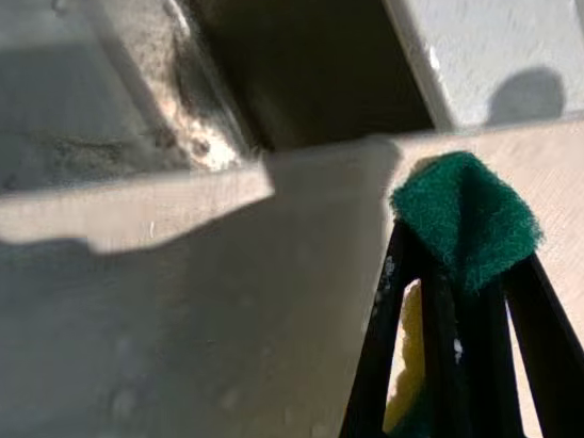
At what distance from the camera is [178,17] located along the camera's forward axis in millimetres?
594

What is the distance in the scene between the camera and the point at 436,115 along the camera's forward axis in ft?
1.495

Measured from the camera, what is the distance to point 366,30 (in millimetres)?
465

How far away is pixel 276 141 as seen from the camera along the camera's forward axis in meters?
0.597
